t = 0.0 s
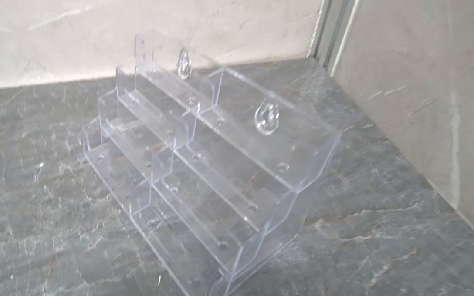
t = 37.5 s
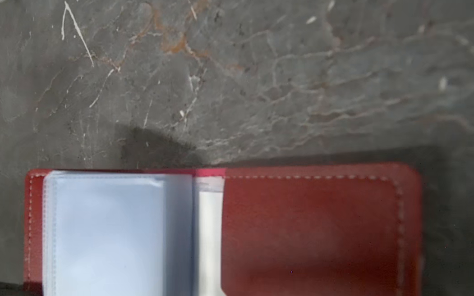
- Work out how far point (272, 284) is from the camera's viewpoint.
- 8.9 cm.
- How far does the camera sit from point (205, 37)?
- 13.0 cm.
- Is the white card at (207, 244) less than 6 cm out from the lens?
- No.
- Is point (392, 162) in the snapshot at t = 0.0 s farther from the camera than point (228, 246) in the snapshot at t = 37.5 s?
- Yes.
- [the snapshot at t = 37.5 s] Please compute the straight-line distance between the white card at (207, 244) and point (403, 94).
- 7.4 cm.
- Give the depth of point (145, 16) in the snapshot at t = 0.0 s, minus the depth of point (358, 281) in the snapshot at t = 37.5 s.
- 32.7 cm.
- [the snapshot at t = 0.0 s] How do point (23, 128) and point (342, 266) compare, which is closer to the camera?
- Point (342, 266).
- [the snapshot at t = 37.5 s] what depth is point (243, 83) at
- 11.7 cm.
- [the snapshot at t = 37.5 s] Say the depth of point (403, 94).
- 8.7 cm.
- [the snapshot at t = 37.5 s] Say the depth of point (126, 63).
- 16.4 cm.
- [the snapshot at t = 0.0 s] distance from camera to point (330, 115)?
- 37.5 cm.
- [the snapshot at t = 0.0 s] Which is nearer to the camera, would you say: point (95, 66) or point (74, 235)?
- Point (74, 235).
